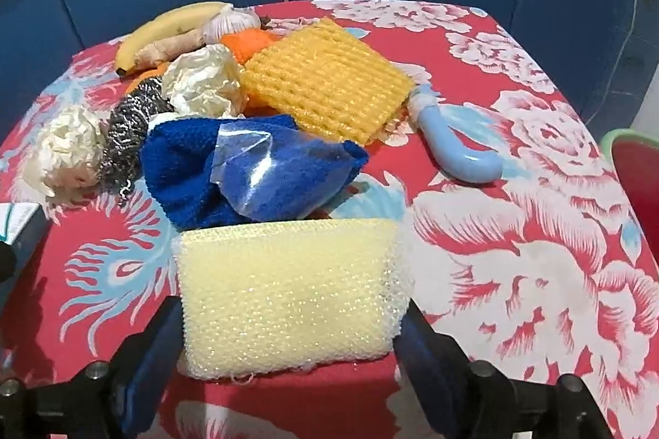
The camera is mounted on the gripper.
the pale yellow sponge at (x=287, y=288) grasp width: 5.2cm
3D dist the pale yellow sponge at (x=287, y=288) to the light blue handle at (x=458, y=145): 11.3cm
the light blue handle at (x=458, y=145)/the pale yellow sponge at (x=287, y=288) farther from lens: the light blue handle
